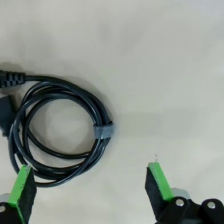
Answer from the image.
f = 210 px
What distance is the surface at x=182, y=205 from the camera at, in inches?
3.7 inches.
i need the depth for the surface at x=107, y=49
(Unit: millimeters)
204 millimeters.
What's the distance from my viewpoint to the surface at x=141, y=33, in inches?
7.9 inches.
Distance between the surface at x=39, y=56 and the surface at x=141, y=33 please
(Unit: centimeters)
10.7 centimeters.
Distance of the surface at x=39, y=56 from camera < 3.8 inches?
No.
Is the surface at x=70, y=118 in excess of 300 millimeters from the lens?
No.
